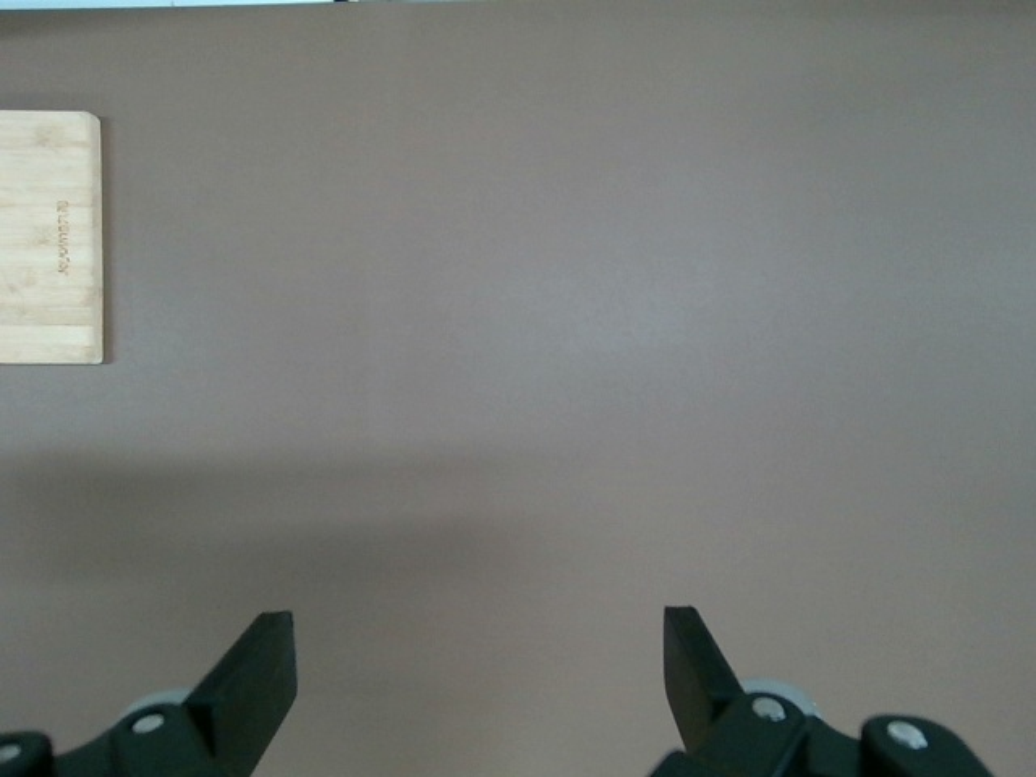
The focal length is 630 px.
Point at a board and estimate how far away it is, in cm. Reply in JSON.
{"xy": [52, 267], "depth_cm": 59.7}
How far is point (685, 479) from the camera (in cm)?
61.4
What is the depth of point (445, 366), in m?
0.611
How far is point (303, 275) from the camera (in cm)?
60.9
